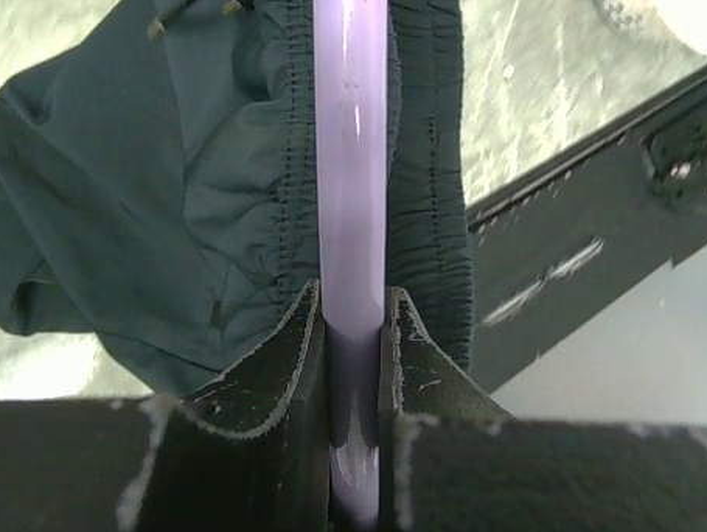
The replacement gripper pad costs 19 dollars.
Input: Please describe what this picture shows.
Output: A gripper's dark jaws hold a glossy lavender rod above a rumpled dark garment with a gathered elastic band, which lies on a pale surface beside a dark, flat object.
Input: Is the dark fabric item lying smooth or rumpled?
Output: Rumpled
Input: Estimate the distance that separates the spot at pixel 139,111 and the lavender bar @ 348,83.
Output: 264 mm
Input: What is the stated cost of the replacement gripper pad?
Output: 19 dollars
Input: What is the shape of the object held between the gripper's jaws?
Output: Long, straight and narrow
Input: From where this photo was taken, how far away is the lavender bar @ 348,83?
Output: 99 mm
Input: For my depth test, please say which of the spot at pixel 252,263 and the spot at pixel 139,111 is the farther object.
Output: the spot at pixel 139,111
